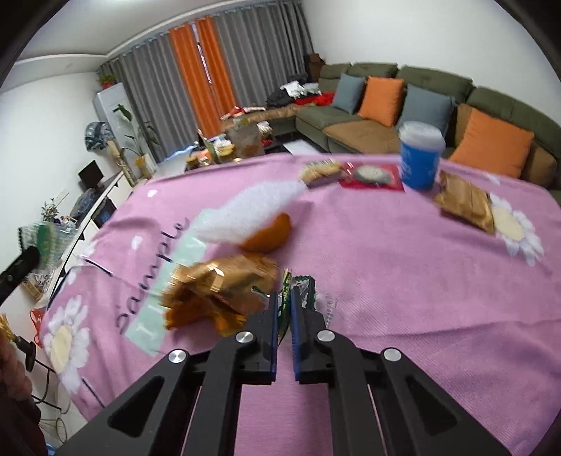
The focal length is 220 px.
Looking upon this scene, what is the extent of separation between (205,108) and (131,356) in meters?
3.822

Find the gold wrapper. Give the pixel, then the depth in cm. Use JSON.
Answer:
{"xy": [217, 291], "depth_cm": 14.7}

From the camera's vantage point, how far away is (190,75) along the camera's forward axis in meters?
2.456

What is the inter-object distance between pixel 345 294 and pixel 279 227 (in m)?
0.087

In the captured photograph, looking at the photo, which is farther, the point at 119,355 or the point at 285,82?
the point at 285,82

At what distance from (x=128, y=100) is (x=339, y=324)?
160.17 inches

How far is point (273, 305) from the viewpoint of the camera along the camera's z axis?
0.102 meters

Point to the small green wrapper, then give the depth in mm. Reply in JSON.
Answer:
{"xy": [298, 281], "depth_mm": 128}

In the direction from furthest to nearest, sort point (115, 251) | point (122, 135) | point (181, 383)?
point (122, 135)
point (115, 251)
point (181, 383)

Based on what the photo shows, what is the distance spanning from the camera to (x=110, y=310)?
18.4 cm

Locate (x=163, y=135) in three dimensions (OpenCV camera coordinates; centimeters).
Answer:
(-206.8, -187.3, 299.0)

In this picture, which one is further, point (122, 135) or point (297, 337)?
point (122, 135)

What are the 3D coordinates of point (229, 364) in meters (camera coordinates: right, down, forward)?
(-0.018, 0.039, 0.061)

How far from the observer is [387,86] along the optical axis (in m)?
1.162

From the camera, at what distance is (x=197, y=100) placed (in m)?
2.798

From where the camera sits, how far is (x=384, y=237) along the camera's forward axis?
0.188 meters

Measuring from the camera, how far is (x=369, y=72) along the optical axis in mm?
1447

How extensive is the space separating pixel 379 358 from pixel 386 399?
0.057 ft

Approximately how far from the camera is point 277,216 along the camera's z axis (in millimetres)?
203
